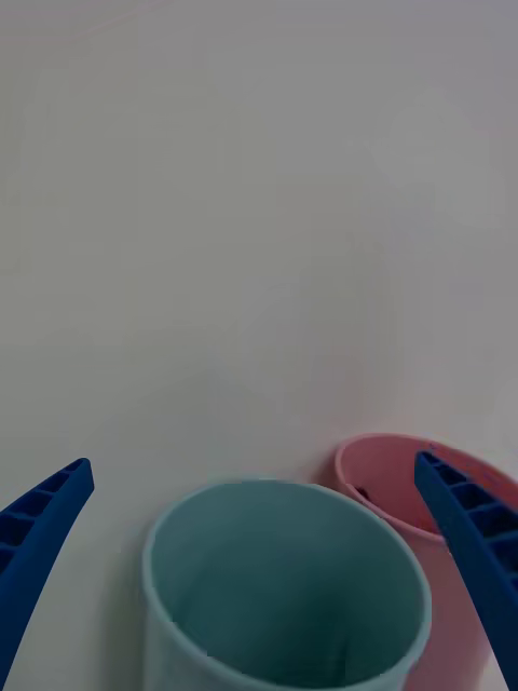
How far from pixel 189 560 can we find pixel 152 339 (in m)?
0.161

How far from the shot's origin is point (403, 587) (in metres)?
0.252

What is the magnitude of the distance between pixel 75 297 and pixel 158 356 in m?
0.063

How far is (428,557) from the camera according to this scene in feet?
0.962

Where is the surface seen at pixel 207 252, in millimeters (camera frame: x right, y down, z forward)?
(-32, -61, 271)

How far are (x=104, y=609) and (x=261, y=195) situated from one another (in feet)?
1.017

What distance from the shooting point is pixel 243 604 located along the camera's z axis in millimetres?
320

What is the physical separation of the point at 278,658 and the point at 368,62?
44.9 cm

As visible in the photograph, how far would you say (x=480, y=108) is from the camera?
385 mm

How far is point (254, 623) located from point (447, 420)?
316 millimetres

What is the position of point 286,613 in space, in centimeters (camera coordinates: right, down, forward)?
(2.2, 20.1, 31.7)

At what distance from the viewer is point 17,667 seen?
0.276 m

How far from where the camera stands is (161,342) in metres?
0.270

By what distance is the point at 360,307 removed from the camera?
1.190 feet

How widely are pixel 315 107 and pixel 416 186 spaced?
0.124 metres

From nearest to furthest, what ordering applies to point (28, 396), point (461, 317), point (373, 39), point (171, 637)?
1. point (171, 637)
2. point (28, 396)
3. point (373, 39)
4. point (461, 317)

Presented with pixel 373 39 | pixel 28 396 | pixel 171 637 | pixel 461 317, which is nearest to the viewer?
pixel 171 637

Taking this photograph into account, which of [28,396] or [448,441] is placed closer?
[28,396]

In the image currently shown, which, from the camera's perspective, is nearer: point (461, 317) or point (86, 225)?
point (86, 225)

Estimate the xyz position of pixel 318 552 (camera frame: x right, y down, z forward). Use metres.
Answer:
(0.046, 0.151, 0.312)

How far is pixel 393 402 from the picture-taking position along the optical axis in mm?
428

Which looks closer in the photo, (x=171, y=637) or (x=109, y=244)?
(x=171, y=637)

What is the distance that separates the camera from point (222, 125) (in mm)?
255
